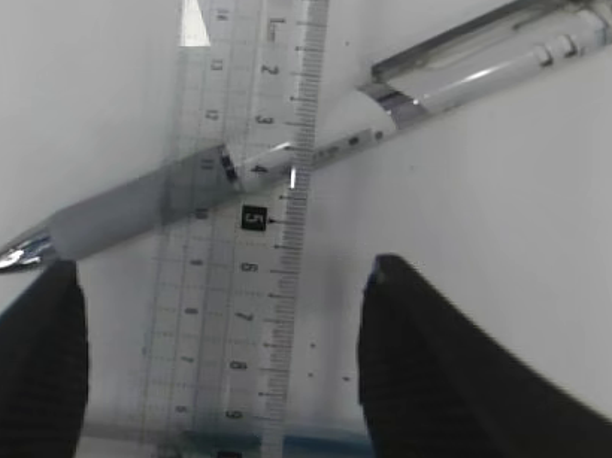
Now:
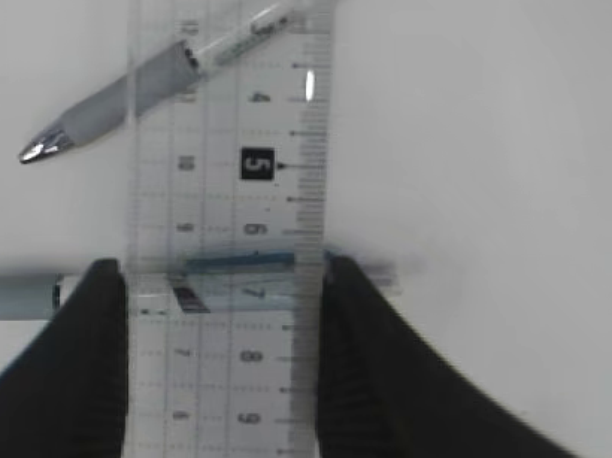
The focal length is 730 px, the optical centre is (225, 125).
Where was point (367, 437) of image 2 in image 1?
on the gripper
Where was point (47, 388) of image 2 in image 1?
on the gripper
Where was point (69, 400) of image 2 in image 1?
on the gripper
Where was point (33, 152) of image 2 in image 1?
[8, 260]
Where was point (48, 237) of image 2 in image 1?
hidden
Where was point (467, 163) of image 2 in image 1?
[560, 352]
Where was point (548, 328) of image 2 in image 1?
out of view
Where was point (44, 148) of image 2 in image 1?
[22, 256]
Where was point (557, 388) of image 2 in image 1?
out of view
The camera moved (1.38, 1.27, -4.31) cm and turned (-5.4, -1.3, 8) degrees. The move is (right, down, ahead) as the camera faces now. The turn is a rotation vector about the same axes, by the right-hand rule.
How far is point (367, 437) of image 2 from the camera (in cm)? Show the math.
Match in image 1: it moves with the camera, so can't triangulate
Depth ~ 7.6 cm
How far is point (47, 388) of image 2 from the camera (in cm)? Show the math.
Match in image 1: it moves with the camera, so can't triangulate
Depth ~ 8.0 cm
